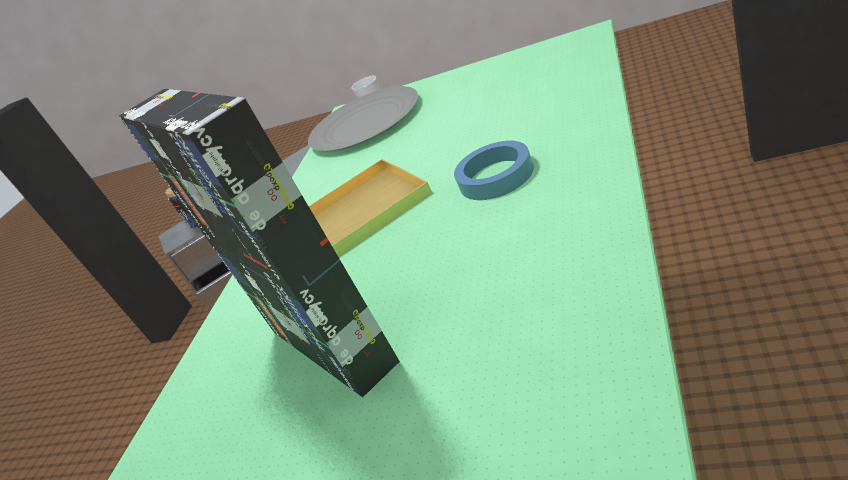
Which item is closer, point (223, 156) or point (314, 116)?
point (223, 156)

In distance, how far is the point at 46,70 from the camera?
4404mm

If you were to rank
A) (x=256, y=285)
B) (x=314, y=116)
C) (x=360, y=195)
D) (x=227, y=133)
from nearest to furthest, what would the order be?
(x=227, y=133) → (x=256, y=285) → (x=360, y=195) → (x=314, y=116)

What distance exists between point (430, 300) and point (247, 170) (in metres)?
0.28

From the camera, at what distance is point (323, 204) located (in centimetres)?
97.1

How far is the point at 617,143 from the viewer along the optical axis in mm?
806

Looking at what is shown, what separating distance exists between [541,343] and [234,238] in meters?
0.30

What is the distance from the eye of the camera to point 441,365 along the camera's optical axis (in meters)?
0.61

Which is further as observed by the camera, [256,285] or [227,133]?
[256,285]

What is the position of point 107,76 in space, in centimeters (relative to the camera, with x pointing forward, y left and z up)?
(430.6, 213.6, 110.3)

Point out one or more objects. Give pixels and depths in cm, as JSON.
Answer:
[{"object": "box", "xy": [262, 229], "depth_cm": 51.4}]

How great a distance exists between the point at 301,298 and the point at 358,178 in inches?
18.02

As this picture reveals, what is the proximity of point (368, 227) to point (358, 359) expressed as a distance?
28.3cm

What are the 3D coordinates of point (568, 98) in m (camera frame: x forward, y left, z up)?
(0.958, -0.217, 0.212)

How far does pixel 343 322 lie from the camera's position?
23.02 inches

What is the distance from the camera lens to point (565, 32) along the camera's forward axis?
336.6 centimetres

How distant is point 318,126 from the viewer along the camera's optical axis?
1242 millimetres

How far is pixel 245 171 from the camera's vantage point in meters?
0.49
